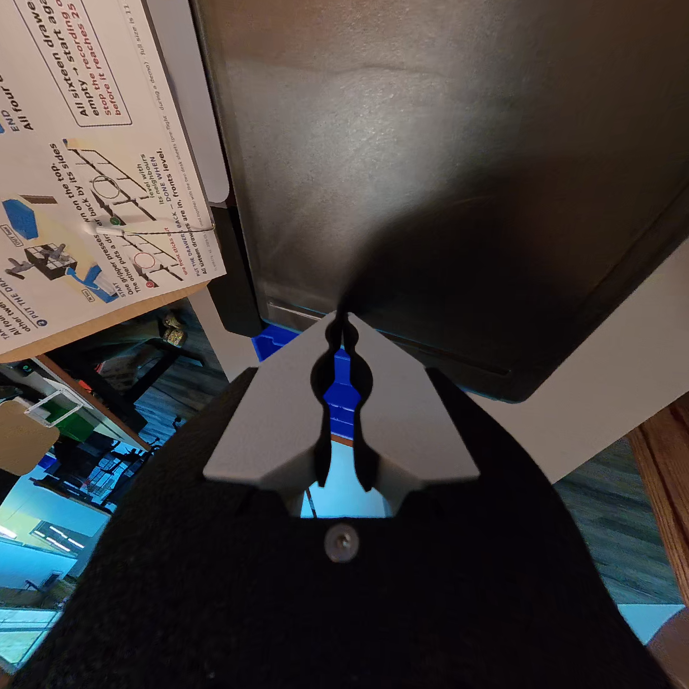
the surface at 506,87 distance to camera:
8 cm.
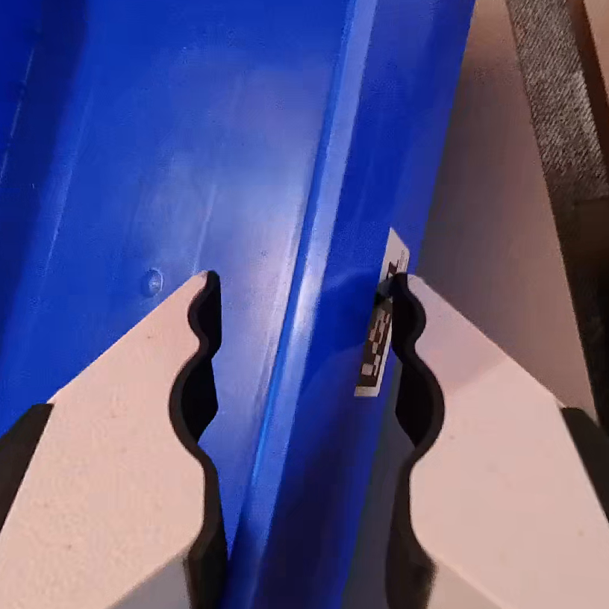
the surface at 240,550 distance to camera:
9 cm.
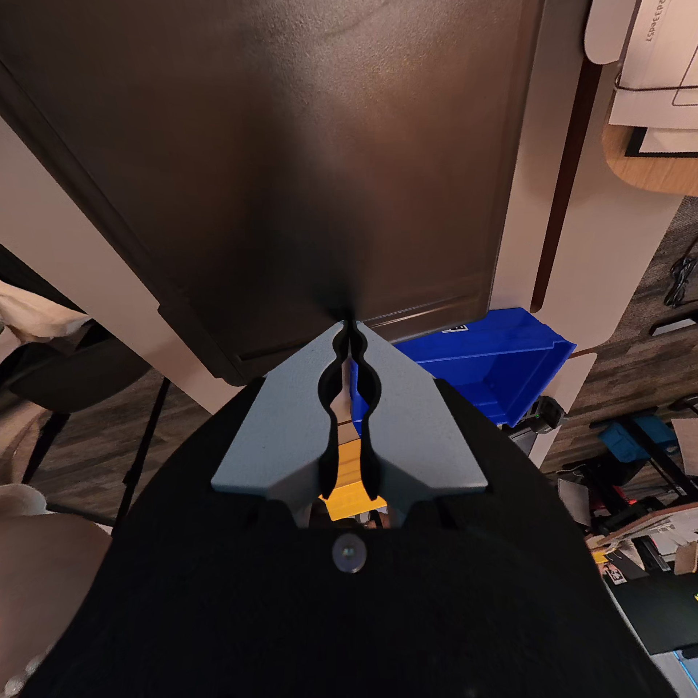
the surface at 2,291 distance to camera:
37 cm.
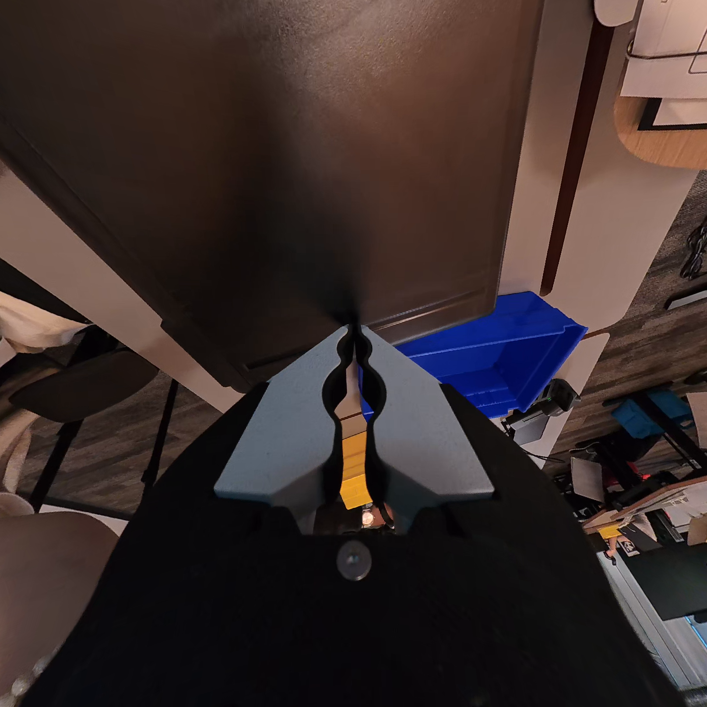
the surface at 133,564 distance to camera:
5 cm.
